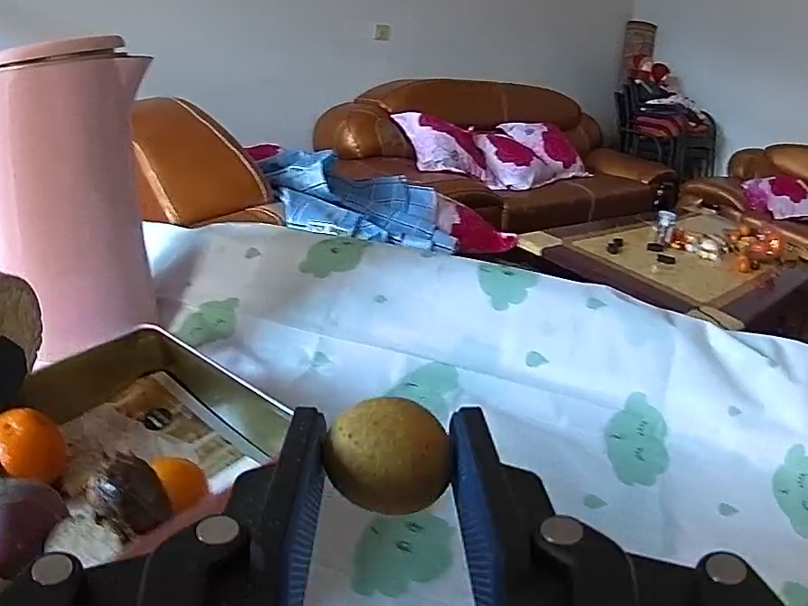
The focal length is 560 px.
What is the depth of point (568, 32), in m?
3.541
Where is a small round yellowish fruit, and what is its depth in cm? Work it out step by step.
Pixel: (388, 456)
Endpoints: (387, 397), (387, 514)
Apparent span = 514 − 397 = 117 px
Actual span ≈ 2.4 cm
Distance from the camera = focal length × actual span / apparent span = 560 × 2.4 / 117 = 11.5 cm
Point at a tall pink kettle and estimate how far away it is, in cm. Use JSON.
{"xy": [48, 109], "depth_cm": 28.9}
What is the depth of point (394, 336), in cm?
38.4
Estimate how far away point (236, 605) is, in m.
0.066
